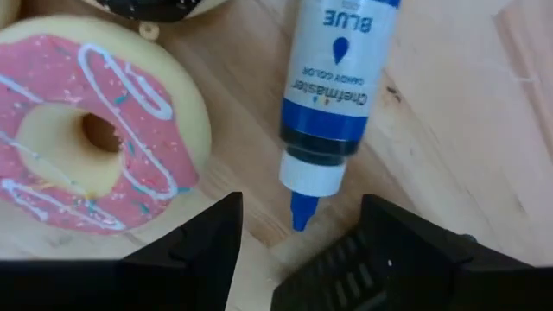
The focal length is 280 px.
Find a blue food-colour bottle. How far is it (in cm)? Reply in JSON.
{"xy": [333, 86], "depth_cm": 9.6}
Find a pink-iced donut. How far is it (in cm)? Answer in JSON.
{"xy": [86, 137], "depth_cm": 11.0}
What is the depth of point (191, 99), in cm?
10.2
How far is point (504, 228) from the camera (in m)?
0.180
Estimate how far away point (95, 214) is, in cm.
10.6
